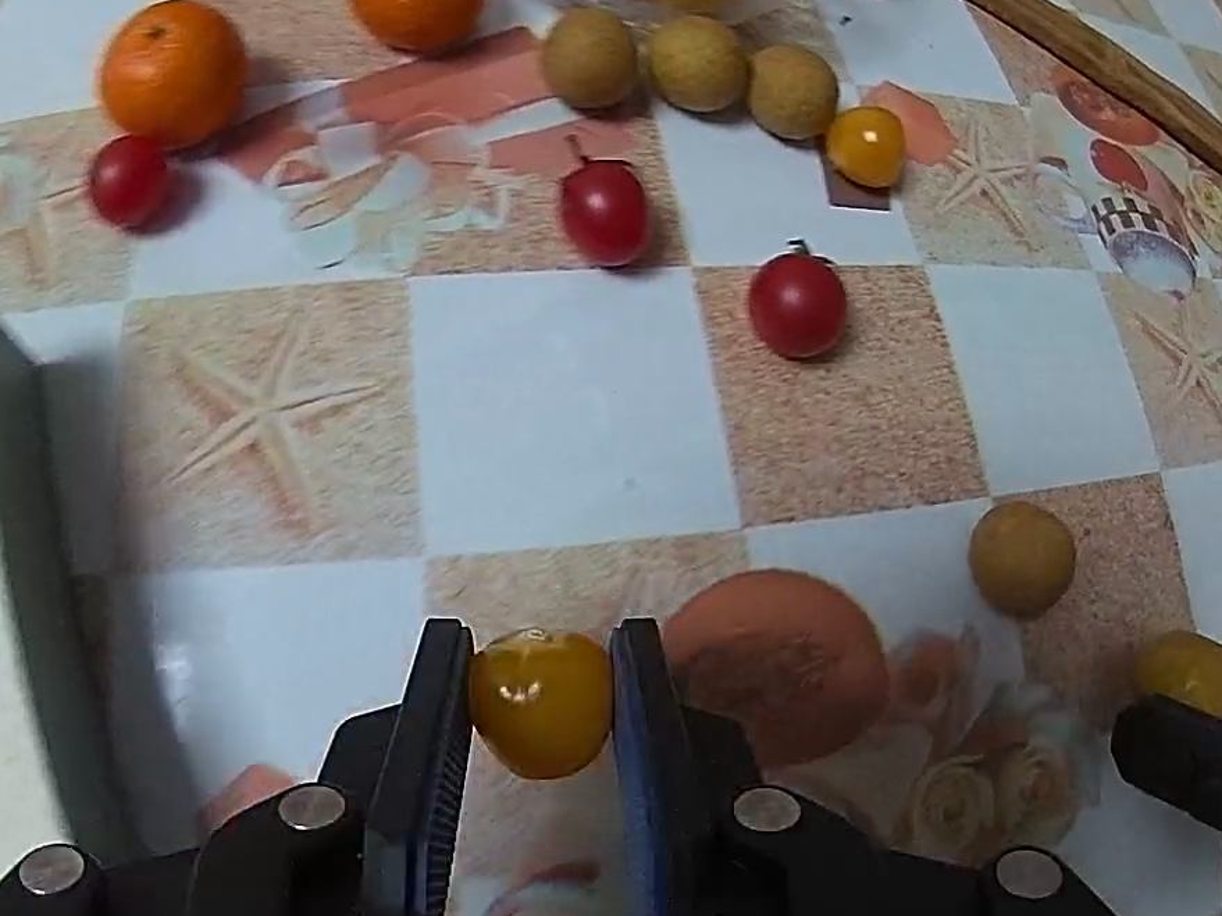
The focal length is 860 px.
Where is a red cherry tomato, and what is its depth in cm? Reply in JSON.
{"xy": [800, 306], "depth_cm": 17.8}
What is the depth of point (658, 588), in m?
0.170
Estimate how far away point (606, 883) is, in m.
0.147
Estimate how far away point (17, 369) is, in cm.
15.6
